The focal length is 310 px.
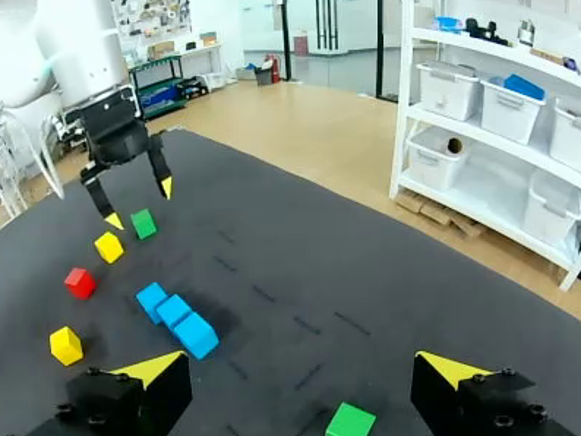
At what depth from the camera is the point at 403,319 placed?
29.9 centimetres

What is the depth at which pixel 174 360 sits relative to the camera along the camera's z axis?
0.302 feet

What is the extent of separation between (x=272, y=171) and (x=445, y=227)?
124.2 centimetres

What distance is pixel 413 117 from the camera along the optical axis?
54.26 inches

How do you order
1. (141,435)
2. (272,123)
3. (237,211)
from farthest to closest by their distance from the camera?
(272,123) > (237,211) > (141,435)

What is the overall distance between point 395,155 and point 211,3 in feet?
11.228

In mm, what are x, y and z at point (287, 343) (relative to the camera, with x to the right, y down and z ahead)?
(-4, 124, 292)

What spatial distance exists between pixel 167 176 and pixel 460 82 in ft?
4.103

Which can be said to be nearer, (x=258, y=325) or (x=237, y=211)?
(x=258, y=325)

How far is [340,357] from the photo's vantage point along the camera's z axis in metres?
0.273

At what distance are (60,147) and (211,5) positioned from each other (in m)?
2.556

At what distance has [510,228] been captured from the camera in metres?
1.196

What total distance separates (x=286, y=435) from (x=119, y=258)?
0.349m

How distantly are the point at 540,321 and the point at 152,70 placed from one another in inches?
155.54

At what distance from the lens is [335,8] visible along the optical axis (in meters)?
2.928

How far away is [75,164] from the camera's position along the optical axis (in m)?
2.601

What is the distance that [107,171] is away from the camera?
26.35 inches

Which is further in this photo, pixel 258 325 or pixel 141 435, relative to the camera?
pixel 258 325

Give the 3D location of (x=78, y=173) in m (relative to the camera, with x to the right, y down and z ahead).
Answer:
(-1.998, -0.469, 2.402)

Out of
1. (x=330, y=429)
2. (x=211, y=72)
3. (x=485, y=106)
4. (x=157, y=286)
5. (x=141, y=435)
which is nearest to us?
(x=141, y=435)

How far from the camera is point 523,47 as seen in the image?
2.866 feet

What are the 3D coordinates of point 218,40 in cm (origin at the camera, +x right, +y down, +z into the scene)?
(-100.0, -243.4, 364.1)

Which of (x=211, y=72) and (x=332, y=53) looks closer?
(x=332, y=53)
